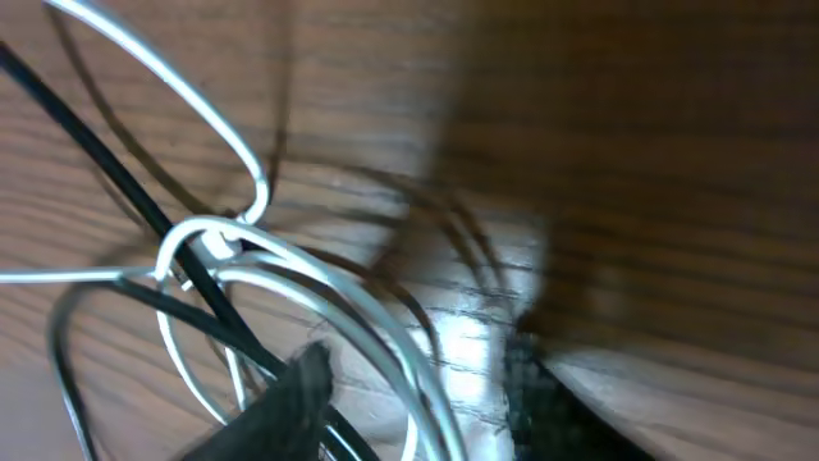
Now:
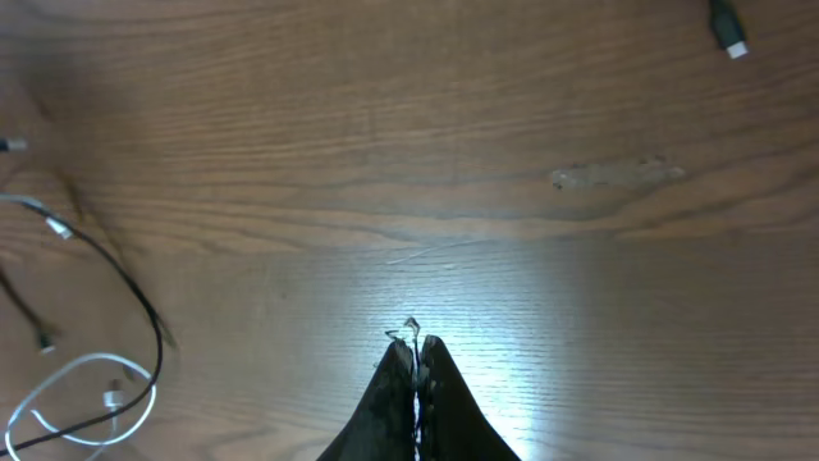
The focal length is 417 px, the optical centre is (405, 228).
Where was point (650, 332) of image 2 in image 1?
out of view
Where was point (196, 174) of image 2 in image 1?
[33, 246]
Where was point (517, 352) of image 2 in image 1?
out of view
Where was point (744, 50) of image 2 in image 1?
out of view
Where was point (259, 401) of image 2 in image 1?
out of view
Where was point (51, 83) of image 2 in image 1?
out of view
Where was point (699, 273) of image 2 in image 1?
out of view
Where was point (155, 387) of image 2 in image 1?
out of view
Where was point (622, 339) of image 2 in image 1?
out of view
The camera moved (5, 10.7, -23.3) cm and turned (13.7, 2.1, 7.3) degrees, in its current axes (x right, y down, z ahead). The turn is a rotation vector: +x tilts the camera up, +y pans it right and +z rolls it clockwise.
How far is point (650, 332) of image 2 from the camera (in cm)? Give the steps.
Match in image 1: out of view, so can't triangulate
Estimated depth ≈ 29.4 cm
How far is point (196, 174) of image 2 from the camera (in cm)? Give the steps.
Match in image 1: (33, 246)
Lens distortion: small
With the camera's turn undone = (33, 246) rotated by (-13.7, -2.1, -7.3) degrees = (-5, 405)
Disparity in y = 405 - 174 = 231 px
Pixels from centre = 405 - 228 = 177 px
Depth = (focal length · move down - pixels from centre · move ahead) / disparity = (417 · 10.7 - 177 · (-23.3)) / 231 = (4461.9 - (-4124.1)) / 231 = 8586 / 231 = 37.2 cm
